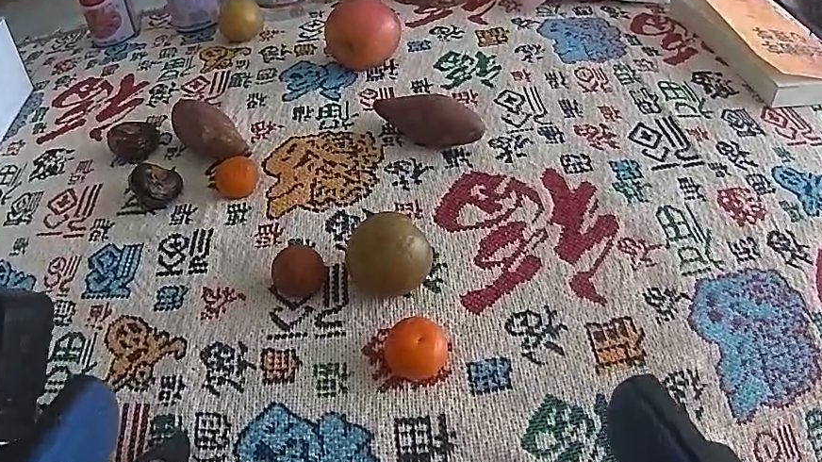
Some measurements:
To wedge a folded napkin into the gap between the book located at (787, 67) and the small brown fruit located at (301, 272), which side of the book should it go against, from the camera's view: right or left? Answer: left
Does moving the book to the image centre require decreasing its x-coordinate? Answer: yes
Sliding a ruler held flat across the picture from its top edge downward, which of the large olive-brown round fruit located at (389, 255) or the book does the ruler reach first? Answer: the book
